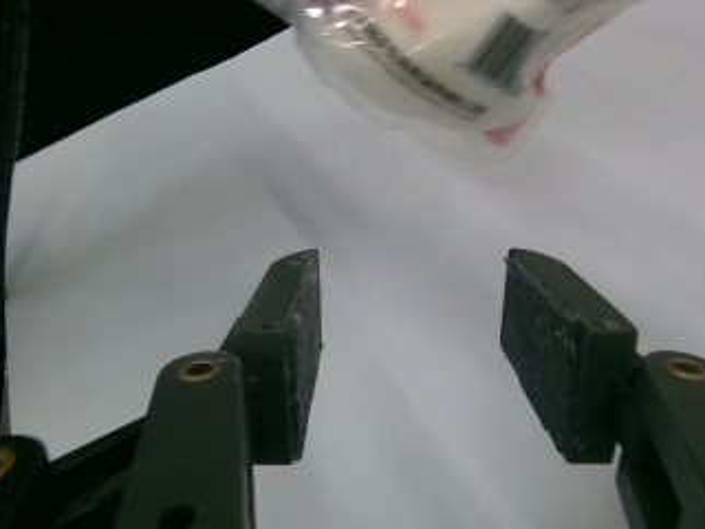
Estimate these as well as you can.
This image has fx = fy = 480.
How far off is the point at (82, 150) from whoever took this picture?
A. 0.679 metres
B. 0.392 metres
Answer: B
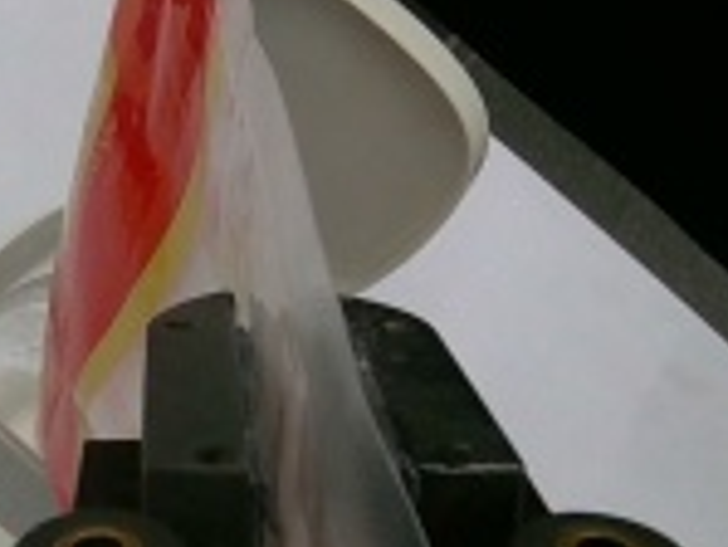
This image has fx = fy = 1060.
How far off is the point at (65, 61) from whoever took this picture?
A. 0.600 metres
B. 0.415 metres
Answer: B
